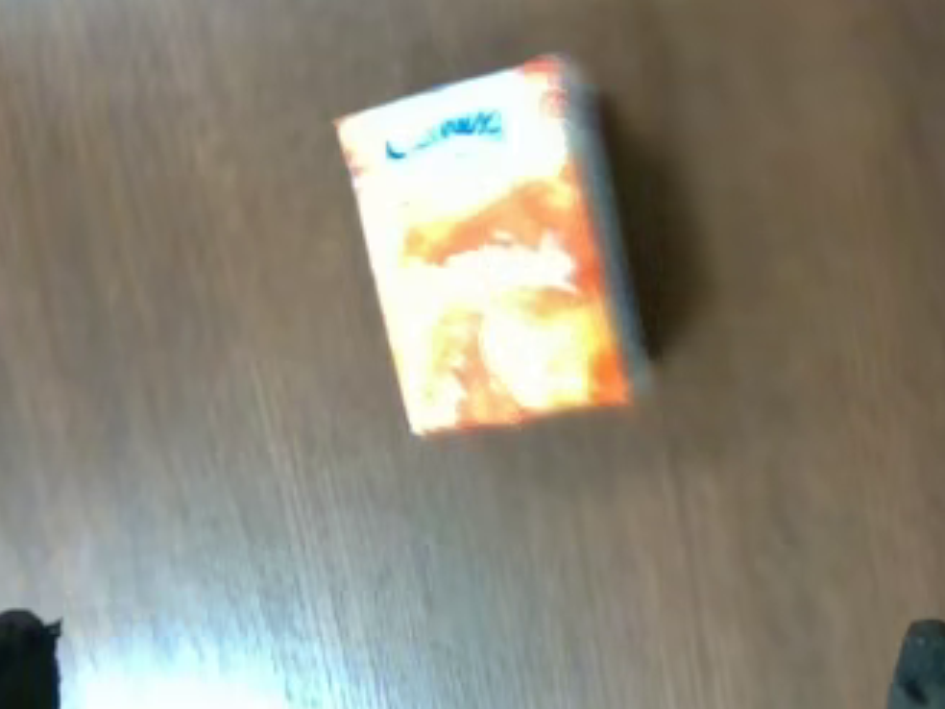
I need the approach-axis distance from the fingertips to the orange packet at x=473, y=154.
12.1 cm

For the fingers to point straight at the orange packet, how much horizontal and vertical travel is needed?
right 0.0 cm, up 2.2 cm

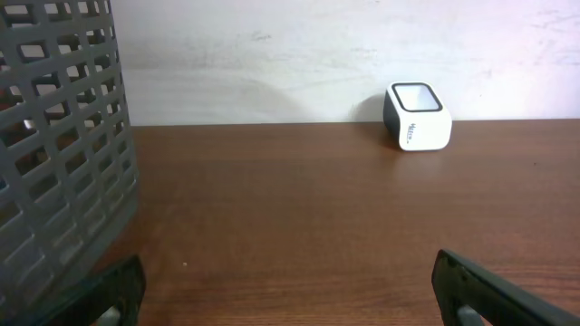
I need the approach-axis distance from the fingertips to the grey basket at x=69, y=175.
14.9 cm

